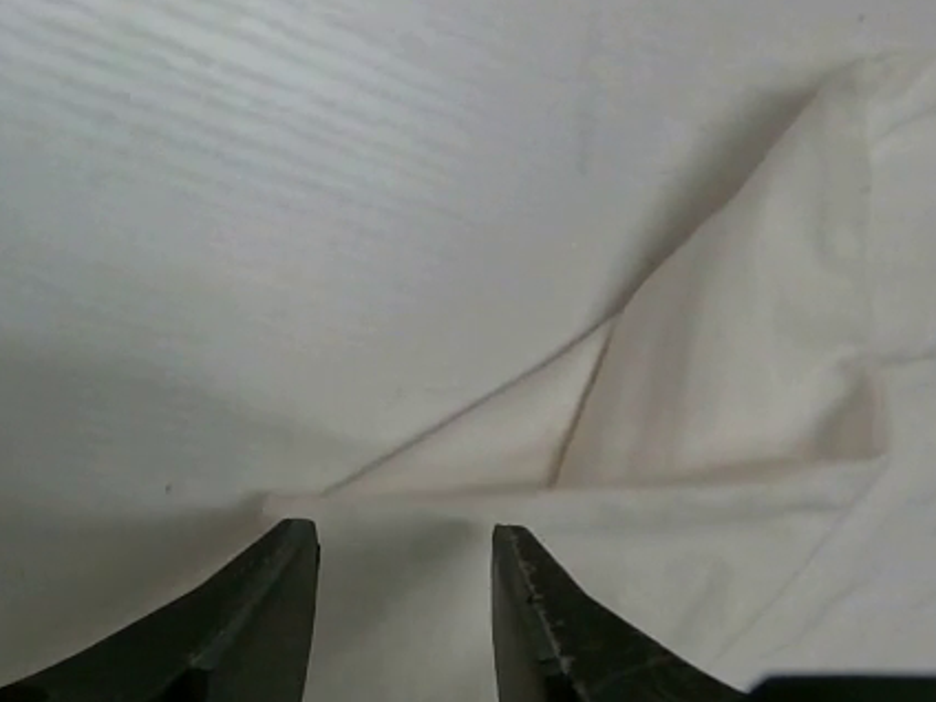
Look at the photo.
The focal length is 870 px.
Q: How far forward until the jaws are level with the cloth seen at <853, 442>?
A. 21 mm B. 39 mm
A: B
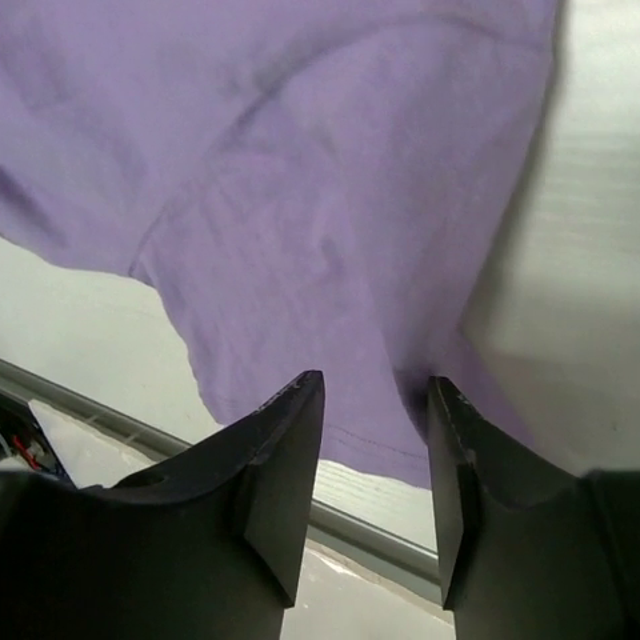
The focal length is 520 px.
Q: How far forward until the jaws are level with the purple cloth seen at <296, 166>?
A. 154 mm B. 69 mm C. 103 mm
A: B
